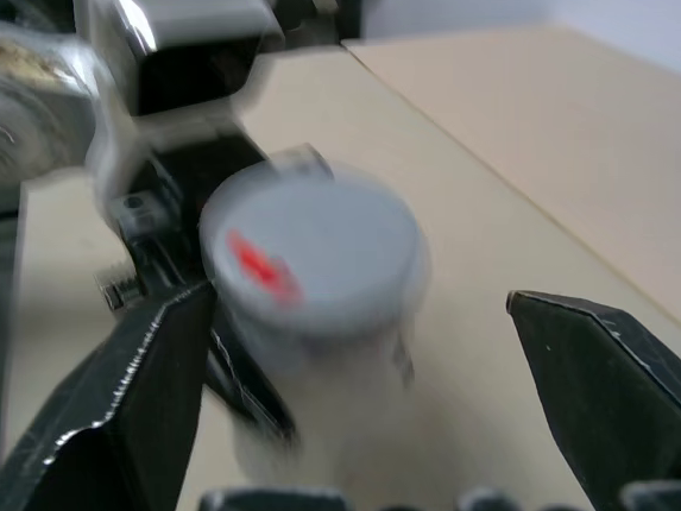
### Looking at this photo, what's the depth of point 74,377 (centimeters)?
Somewhere near 6.4 cm.

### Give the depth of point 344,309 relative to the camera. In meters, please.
I'd estimate 0.087 m.

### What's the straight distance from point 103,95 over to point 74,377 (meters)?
The distance is about 0.095 m.

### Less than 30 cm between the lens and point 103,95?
yes

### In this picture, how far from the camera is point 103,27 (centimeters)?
Roughly 11.0 cm from the viewpoint.

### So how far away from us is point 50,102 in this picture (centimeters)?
The camera is 17.4 cm from point 50,102.

